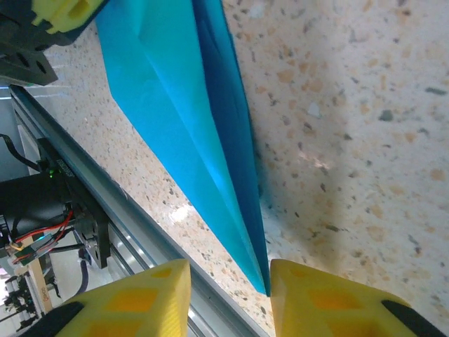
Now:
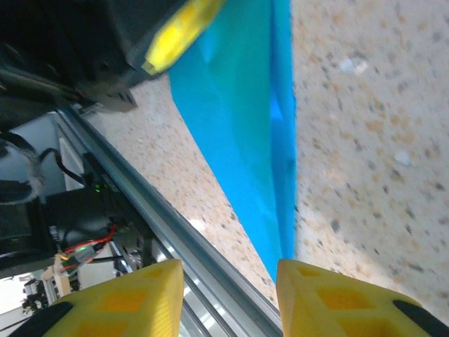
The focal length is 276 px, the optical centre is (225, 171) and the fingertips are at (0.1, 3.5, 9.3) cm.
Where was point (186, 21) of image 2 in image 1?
out of view
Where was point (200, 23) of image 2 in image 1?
out of view
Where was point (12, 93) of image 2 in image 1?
out of view
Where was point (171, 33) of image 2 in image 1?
out of view
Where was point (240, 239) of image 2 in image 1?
[179, 214]
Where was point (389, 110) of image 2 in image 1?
[297, 56]
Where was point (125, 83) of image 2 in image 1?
[17, 42]
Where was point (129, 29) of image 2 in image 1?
out of view
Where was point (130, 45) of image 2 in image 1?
out of view
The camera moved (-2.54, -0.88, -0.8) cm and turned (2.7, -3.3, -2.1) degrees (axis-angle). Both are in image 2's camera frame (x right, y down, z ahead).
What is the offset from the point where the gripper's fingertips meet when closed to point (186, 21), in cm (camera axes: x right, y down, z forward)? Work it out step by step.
In image 1: out of view, so can't triangulate
Estimated depth ≈ 10.3 cm
Right of the camera = (x - centre x) · depth / focal length = (186 - 225) · 10.3 / 276 = -1.5 cm
Down from the camera = (y - centre y) · depth / focal length = (21 - 171) · 10.3 / 276 = -5.6 cm
Offset = (right, down, depth) - fingertips = (-1.5, -5.6, 10.3) - (0.1, 3.5, 9.3) = (-1.6, -9.1, 1.0) cm
Between the fingers? no
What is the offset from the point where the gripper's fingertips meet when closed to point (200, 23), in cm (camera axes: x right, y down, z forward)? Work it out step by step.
In image 1: out of view, so can't triangulate
Estimated depth ≈ 12.1 cm
Right of the camera = (x - centre x) · depth / focal length = (200 - 225) · 12.1 / 276 = -1.1 cm
Down from the camera = (y - centre y) · depth / focal length = (23 - 171) · 12.1 / 276 = -6.5 cm
Offset = (right, down, depth) - fingertips = (-1.1, -6.5, 12.1) - (0.1, 3.5, 9.3) = (-1.2, -10.0, 2.8) cm
Between the fingers? no
